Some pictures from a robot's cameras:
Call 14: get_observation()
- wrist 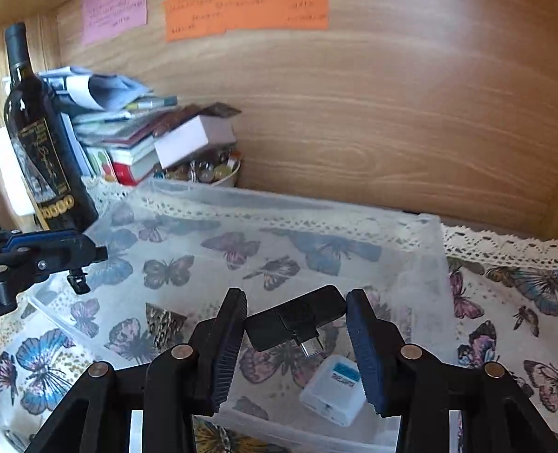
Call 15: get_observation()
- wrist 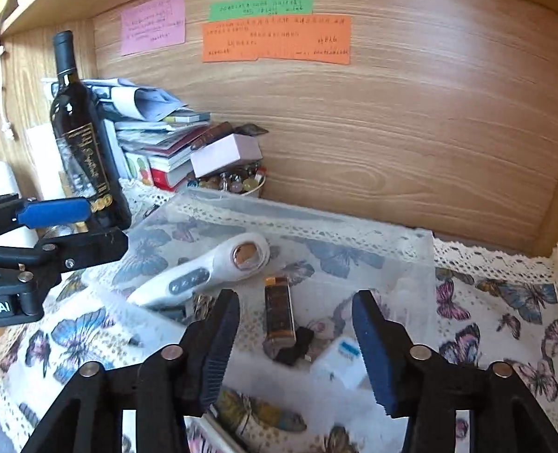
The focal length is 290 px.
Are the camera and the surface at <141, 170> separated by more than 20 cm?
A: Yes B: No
A
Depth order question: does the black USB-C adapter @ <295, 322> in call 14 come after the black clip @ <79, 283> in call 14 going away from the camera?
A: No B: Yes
A
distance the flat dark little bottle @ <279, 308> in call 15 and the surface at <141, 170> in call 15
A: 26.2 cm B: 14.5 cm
A
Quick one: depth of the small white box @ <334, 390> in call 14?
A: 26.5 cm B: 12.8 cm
B
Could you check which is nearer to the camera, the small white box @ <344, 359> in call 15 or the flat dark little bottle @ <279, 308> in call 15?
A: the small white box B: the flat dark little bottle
A
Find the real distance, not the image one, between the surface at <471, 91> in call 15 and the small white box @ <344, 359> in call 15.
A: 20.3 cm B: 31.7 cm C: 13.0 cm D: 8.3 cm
B
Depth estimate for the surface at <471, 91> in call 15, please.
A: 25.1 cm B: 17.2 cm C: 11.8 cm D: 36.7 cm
A
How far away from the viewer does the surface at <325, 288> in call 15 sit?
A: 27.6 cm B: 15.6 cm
A
